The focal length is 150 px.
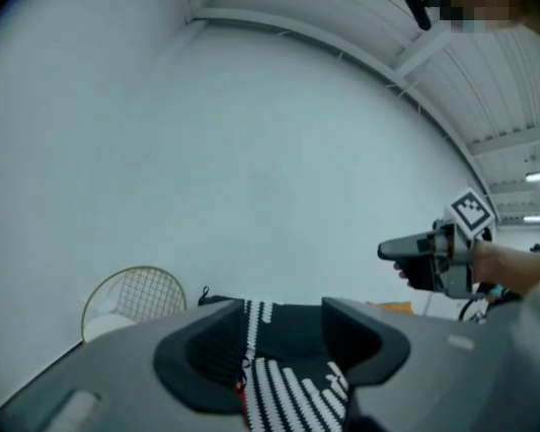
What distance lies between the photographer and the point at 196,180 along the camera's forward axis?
0.803 m

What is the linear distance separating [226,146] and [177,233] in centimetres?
56.9

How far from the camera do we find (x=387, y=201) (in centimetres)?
106.5

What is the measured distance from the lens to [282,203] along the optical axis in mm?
903

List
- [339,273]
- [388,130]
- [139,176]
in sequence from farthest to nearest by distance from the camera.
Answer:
[388,130], [339,273], [139,176]

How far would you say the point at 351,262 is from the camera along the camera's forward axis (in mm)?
957

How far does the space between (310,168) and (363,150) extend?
0.521 metres

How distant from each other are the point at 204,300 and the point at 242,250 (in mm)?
359

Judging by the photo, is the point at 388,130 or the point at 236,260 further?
the point at 388,130

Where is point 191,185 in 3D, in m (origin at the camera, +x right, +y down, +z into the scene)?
(-0.432, -0.175, 0.795)

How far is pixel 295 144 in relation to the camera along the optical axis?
0.953 metres

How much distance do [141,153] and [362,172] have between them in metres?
1.482

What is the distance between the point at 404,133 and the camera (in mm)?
1174

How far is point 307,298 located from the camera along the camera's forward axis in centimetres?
87.9

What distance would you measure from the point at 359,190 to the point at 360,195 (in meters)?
0.038

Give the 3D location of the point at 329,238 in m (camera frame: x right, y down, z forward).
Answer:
(0.388, 0.146, 0.942)

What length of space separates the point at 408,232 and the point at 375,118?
1091 mm

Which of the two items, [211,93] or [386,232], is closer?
[211,93]

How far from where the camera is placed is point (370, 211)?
1.024 metres

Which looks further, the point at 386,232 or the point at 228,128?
the point at 386,232

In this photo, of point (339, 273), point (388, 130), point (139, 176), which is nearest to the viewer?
point (139, 176)

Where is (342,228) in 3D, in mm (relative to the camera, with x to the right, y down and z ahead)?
(492, 82, 967)

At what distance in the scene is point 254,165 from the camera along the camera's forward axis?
0.886 meters
